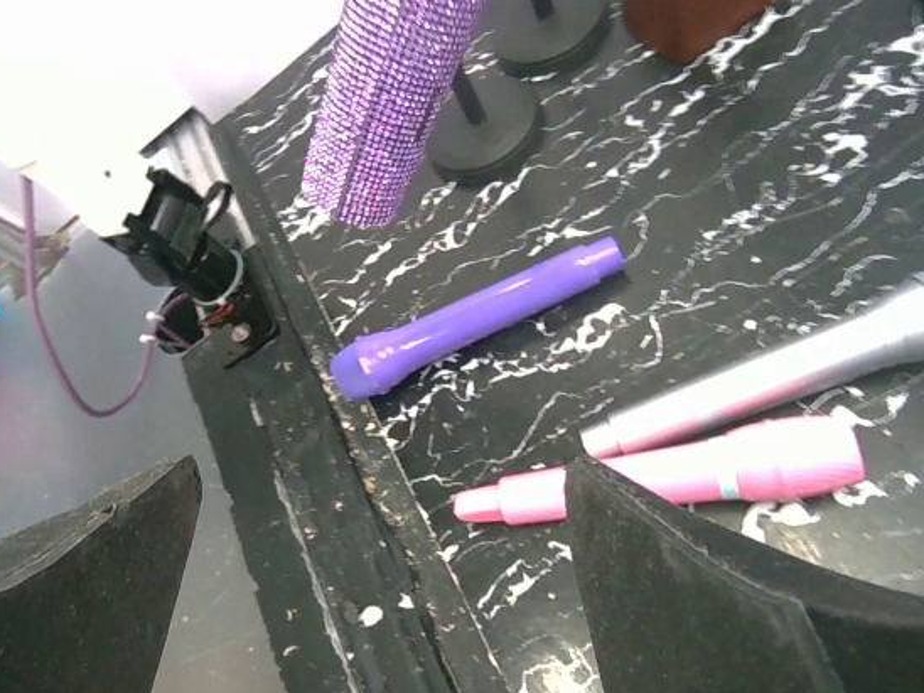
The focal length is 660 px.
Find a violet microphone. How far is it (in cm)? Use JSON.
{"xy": [405, 34], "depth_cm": 17.8}
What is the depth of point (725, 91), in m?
0.503
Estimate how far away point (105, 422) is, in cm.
70.1
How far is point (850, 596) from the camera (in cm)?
7.2
